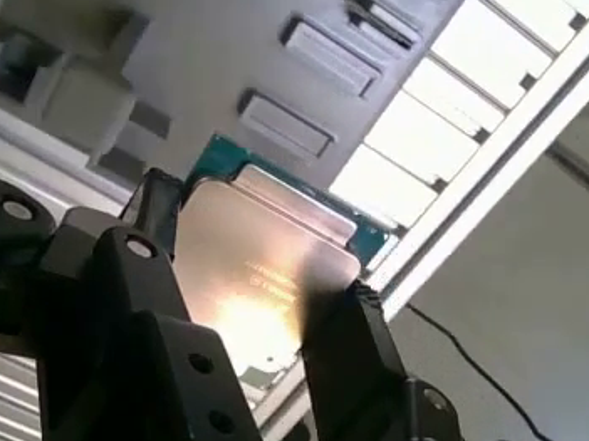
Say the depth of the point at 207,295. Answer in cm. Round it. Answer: 15 cm
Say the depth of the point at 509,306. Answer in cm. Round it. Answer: 153 cm
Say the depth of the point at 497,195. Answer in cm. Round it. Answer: 45 cm
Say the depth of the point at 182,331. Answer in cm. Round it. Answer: 9 cm
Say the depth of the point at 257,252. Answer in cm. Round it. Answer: 14 cm
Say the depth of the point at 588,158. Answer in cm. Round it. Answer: 137 cm
